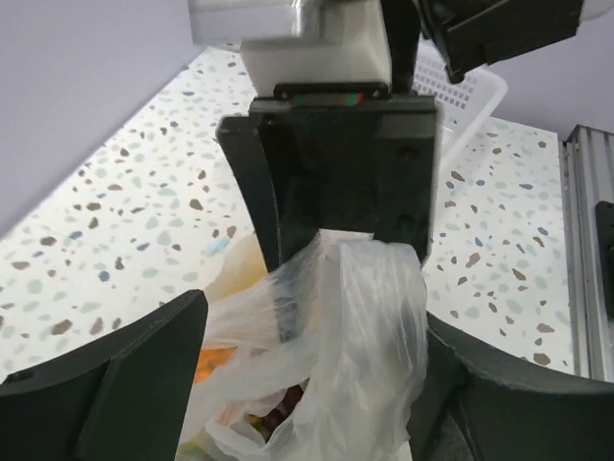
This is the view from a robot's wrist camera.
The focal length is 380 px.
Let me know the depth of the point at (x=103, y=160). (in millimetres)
585
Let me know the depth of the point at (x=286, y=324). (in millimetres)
197
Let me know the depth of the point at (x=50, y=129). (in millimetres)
524
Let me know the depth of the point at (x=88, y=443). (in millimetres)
71
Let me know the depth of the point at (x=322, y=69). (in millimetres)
149
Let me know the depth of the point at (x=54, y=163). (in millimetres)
544
